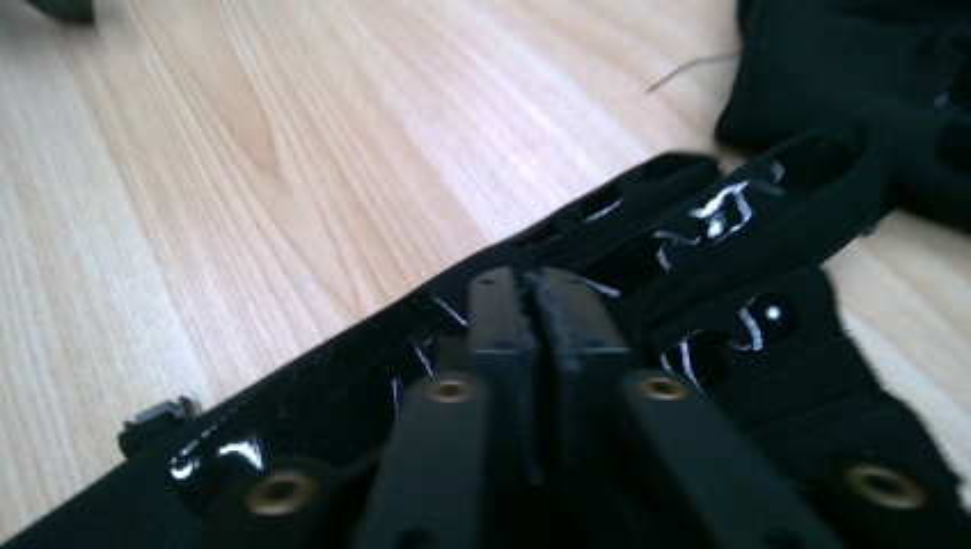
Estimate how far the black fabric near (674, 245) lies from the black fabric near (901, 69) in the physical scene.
0.083 meters
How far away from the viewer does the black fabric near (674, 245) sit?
0.119 meters
